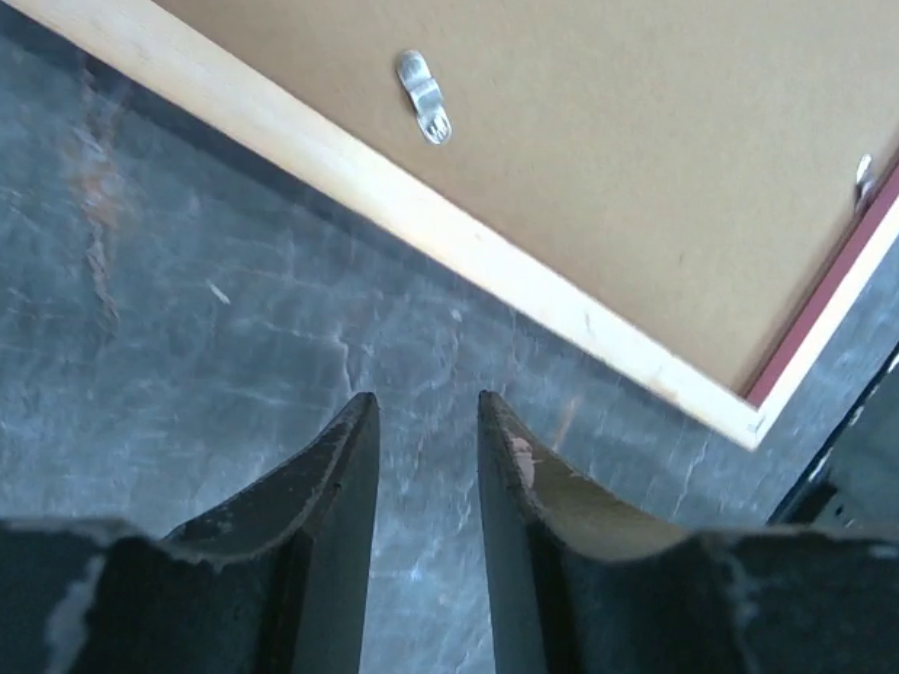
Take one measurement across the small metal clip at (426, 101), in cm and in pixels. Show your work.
Physical size ≈ 2.4 cm
Edges: (406, 51), (443, 142)
Apparent size = √((443 − 406)² + (142 − 51)²) = 98 px
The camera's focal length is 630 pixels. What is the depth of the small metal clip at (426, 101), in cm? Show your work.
Depth = focal length × physical size ÷ apparent size = 630 × 2.4 ÷ 98 = 15.4 cm
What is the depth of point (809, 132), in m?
0.223
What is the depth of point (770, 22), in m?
0.199
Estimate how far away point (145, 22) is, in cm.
12.1
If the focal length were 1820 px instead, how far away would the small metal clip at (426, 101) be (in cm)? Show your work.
Depth = focal length × physical size ÷ apparent size = 1820 × 2.4 ÷ 98 = 44.6 cm
